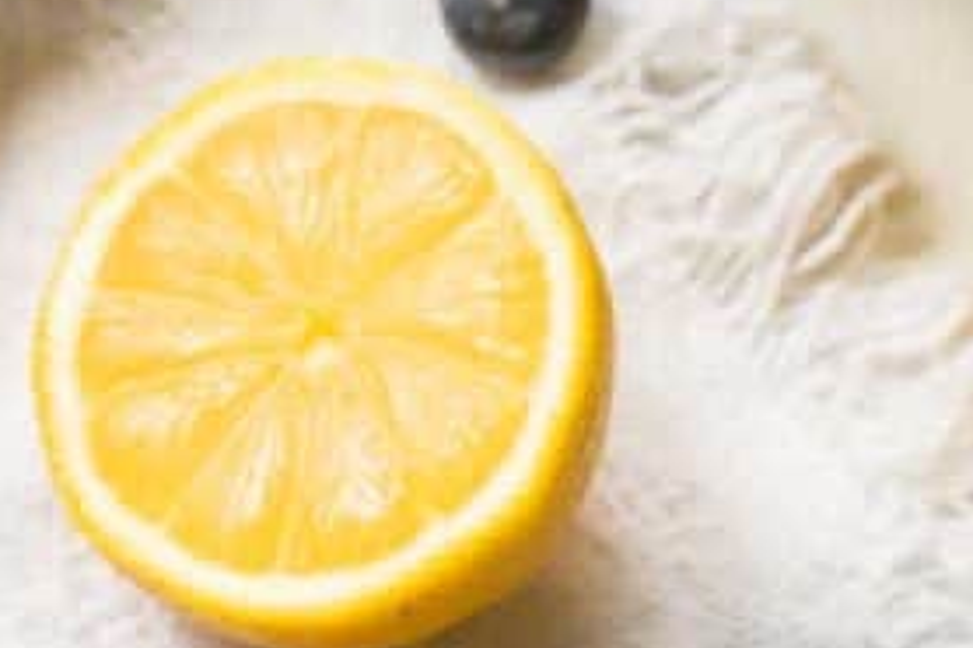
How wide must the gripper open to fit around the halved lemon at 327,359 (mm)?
61
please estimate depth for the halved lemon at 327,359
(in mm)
715
